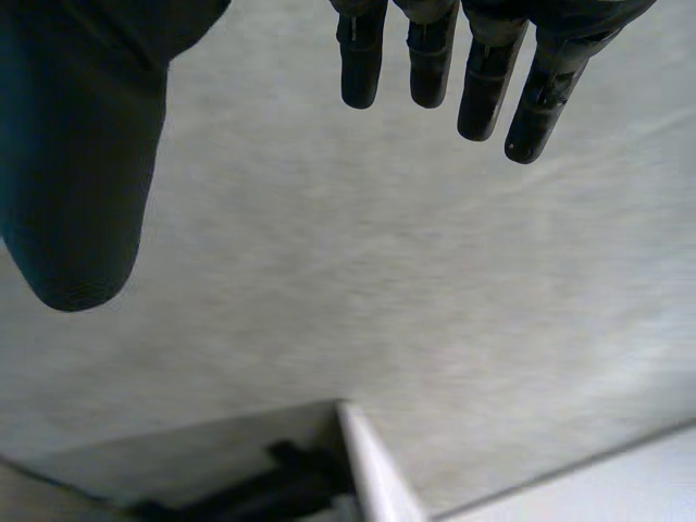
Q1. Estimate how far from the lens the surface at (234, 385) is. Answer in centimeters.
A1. 101.9 cm or so.

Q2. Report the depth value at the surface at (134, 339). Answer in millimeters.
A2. The surface at (134, 339) sits about 863 mm away.

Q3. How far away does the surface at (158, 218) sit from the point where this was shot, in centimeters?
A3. Looks like 70.9 cm.

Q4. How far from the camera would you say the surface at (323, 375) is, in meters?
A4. I'd say 1.066 m.

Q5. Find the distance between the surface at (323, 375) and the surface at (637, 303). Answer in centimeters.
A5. 87.8 cm or so.

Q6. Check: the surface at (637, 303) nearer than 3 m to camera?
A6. Yes

